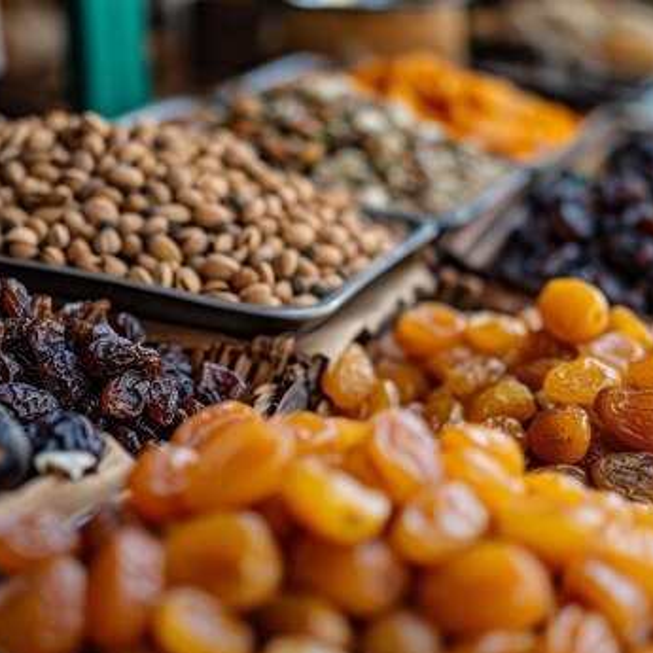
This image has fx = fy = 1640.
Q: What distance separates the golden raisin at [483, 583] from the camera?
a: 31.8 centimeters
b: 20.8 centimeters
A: a
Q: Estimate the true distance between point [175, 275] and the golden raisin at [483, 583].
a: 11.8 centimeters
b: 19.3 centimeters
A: b
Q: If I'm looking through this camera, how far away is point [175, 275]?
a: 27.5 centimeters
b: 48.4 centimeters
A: b
